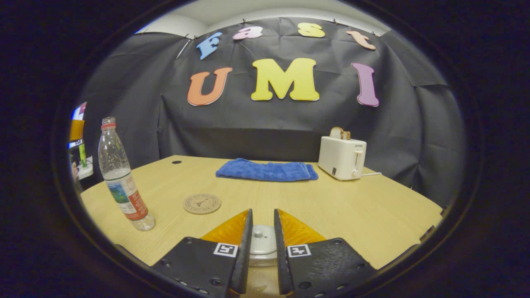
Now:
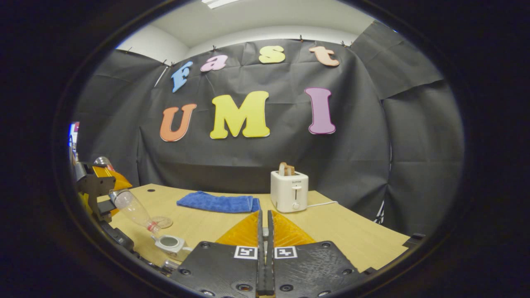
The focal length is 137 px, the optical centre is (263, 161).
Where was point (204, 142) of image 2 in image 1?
[244, 104]
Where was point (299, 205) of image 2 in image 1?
[357, 173]
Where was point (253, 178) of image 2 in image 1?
[299, 144]
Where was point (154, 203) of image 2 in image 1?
[183, 177]
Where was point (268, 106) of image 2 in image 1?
[316, 72]
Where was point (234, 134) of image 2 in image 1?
[280, 96]
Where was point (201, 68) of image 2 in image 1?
[233, 37]
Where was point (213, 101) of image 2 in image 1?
[254, 63]
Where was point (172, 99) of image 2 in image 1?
[201, 65]
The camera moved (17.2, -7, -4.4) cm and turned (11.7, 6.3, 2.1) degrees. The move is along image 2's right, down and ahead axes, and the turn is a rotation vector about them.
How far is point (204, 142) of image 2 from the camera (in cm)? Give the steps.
Same point in image 1: (244, 104)
Lens distortion: too large to triangulate
Depth ≈ 79.0 cm
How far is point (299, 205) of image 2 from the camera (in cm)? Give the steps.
Same point in image 1: (357, 173)
Lens distortion: too large to triangulate
Depth ≈ 49.2 cm
